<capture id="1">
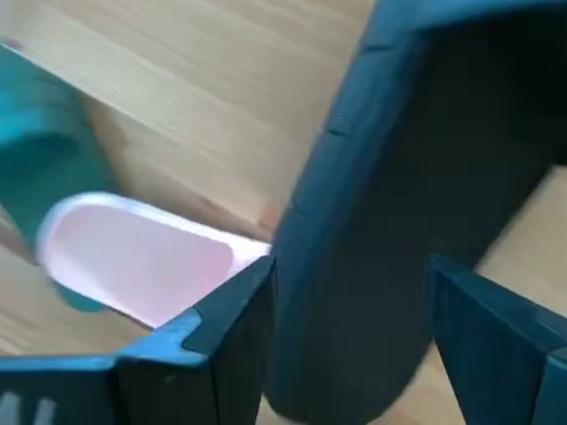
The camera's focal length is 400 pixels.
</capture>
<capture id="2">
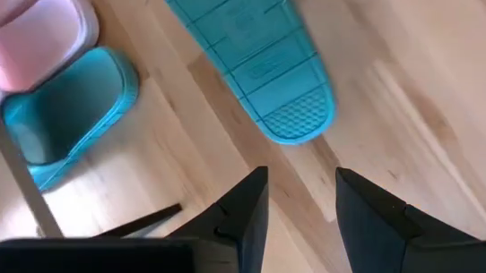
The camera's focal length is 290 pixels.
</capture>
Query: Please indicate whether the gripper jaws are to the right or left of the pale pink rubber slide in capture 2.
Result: Right.
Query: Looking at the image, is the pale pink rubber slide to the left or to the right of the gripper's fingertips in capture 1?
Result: Left.
